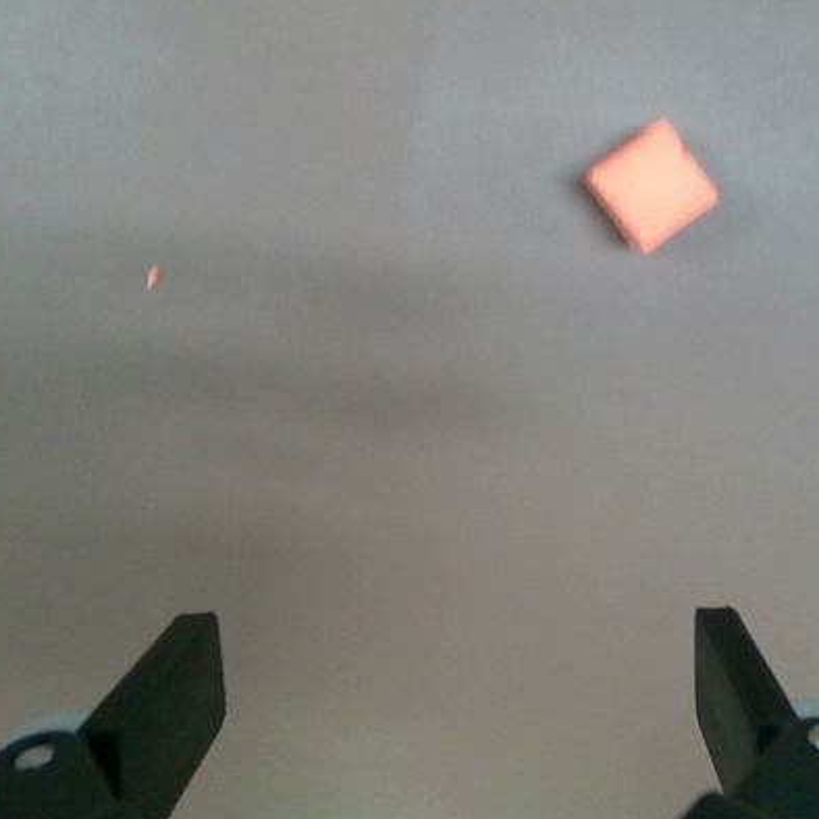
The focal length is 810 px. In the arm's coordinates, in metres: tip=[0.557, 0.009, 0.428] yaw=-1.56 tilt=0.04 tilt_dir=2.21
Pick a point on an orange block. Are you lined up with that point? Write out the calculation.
Orange block: at (651, 183)
Where the gripper would land: (511, 326)
Offset right in the picture ≈ 0.096 m
Offset up in the picture ≈ 0.103 m
Picture right, in the arm's axes = (cos(yaw), sin(yaw)) = (cos(-1.56), sin(-1.56)) = (0.011, -1.000)
Picture up, in the arm's axes = (-sin(yaw), cos(yaw)) = (1.000, 0.011)
Move = offset right * picture right + offset up * picture up = 0.096 * (0.011, -1.000) + 0.103 * (1.000, 0.011) = (0.104, -0.095) m
Target = tip + move = (0.557, 0.009) + (0.104, -0.095) = (0.661, -0.086) m
Distance to move = sqrt(0.104^2 + (-0.095)^2) = 0.141 m
Lined up (within 0.02 m)? 0.141 >= 0.02, so no
